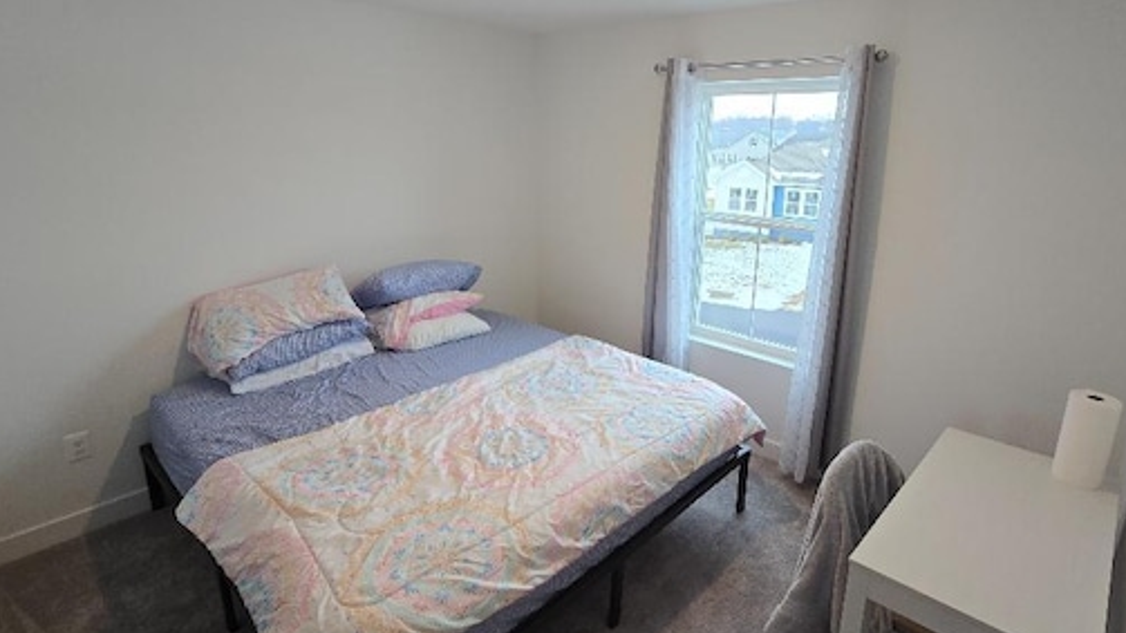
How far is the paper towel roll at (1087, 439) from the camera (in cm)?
178.7
